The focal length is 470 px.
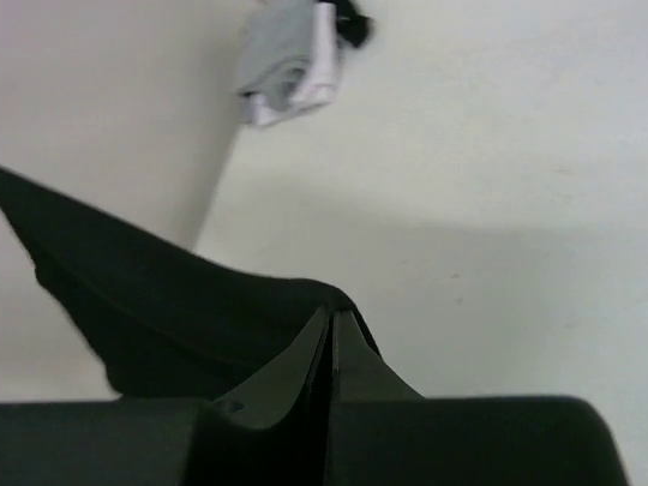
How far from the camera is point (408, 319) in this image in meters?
0.506

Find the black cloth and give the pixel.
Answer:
[144,310]

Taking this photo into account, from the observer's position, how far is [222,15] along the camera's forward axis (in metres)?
0.928

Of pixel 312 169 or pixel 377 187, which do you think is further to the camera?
pixel 312 169

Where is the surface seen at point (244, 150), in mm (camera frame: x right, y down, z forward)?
(-144, -168, 871)

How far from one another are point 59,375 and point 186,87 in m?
0.544

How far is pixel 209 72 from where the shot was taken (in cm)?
91.9

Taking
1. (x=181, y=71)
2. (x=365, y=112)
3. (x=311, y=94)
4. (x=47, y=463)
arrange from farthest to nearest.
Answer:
(x=181, y=71) → (x=311, y=94) → (x=365, y=112) → (x=47, y=463)

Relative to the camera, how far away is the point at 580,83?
46.7cm

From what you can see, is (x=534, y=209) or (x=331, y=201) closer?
(x=534, y=209)

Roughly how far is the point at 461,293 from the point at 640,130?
0.221 m

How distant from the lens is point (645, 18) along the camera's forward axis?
44.5 cm

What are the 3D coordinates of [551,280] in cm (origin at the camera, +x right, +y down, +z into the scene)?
(20.8, 3.4, 41.8)

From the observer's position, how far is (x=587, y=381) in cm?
36.9

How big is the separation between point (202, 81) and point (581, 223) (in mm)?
736

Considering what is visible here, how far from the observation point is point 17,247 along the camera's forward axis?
72.5 cm

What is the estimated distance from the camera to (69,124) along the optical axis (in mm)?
760

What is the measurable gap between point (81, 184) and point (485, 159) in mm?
628
